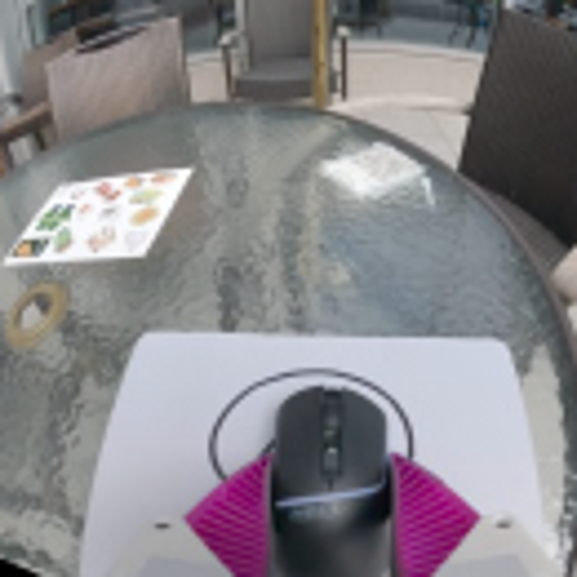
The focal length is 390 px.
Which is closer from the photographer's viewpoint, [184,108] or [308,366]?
[308,366]

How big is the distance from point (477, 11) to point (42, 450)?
3.075 metres

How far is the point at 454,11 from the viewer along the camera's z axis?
6.514 feet

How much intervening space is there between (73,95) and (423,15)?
2290mm

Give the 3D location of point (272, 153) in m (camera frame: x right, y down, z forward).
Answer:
(-0.021, -0.163, 0.448)

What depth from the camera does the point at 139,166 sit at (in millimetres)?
464

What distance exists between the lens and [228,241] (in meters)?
0.340

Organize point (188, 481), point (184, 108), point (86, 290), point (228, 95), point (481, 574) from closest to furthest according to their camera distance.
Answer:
point (481, 574) → point (188, 481) → point (86, 290) → point (184, 108) → point (228, 95)

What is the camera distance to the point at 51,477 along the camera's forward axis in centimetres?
20.0

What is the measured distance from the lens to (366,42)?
218.4 cm

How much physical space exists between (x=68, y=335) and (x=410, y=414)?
0.266 m

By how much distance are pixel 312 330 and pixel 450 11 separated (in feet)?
9.294

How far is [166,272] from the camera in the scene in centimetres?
31.9

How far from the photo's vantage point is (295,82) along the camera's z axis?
1.725m

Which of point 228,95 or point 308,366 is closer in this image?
point 308,366

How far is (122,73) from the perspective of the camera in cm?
104.0

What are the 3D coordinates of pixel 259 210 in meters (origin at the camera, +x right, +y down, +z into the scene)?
(-0.028, -0.075, 0.367)

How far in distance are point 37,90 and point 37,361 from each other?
2.918m

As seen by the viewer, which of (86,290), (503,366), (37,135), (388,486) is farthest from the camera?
(37,135)

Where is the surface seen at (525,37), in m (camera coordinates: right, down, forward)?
(0.558, -0.634, 0.660)

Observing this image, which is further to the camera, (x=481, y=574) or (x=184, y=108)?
(x=184, y=108)

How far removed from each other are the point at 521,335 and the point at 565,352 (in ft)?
0.128

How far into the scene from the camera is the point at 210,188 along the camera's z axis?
15.89 inches
